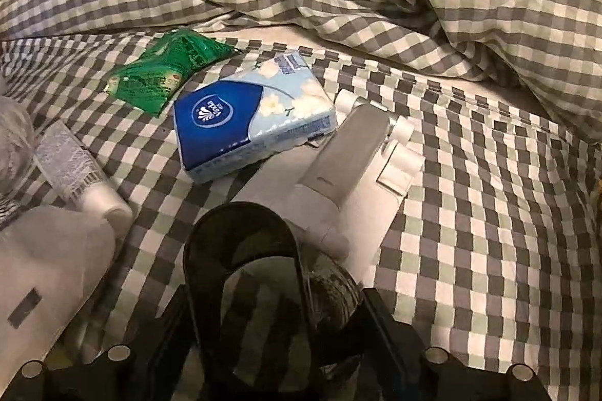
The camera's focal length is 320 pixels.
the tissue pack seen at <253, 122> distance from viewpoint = 13.4cm
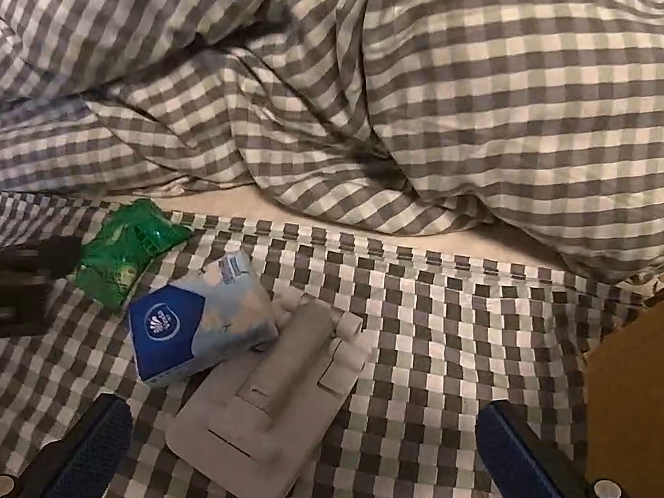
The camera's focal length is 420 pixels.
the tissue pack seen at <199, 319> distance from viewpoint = 19.7cm
